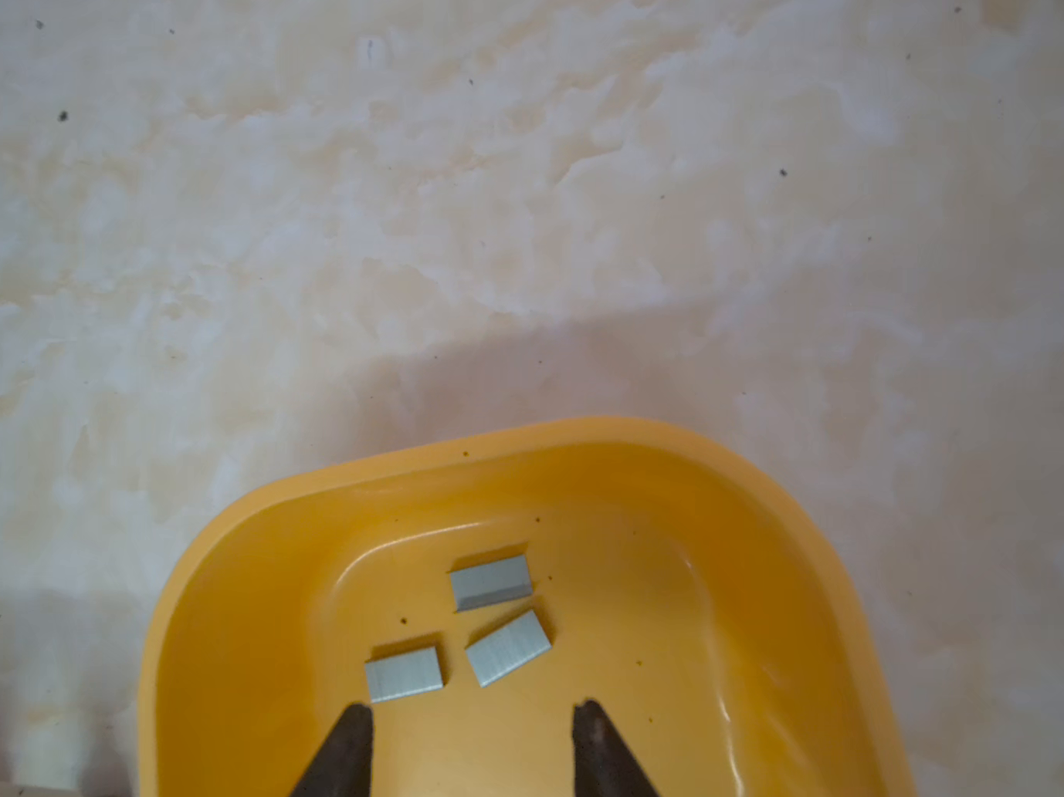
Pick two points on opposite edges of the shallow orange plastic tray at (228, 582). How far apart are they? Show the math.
Actual size ≈ 16.1 cm
Edges: (143, 658), (876, 658)
Size in pixels = 876 − 143 = 733 px
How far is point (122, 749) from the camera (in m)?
0.202
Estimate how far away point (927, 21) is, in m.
0.172
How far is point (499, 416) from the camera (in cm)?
18.7
